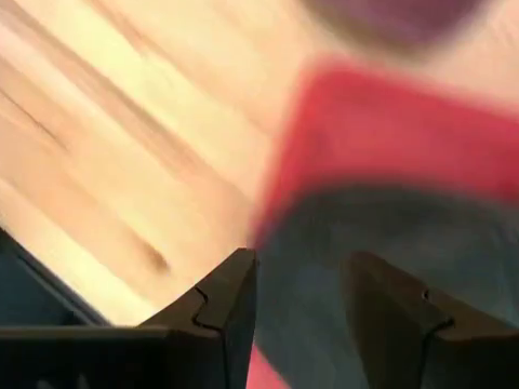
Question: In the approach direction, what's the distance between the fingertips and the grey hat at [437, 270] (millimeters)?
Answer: 129

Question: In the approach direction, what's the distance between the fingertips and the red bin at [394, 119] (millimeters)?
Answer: 168

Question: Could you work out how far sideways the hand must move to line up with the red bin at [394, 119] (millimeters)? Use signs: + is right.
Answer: 83

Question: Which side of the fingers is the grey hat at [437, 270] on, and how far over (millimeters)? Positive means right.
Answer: 115

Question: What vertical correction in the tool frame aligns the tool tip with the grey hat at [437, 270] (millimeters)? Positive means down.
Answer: 86

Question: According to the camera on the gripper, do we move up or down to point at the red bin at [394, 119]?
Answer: up

